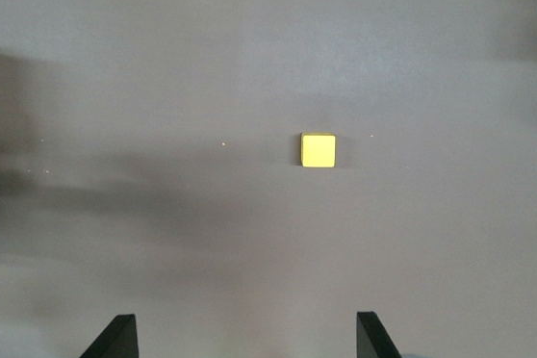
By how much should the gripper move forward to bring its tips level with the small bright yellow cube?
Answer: 42.3 centimeters.
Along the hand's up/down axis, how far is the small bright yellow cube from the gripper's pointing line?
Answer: You need 7.2 centimeters up.
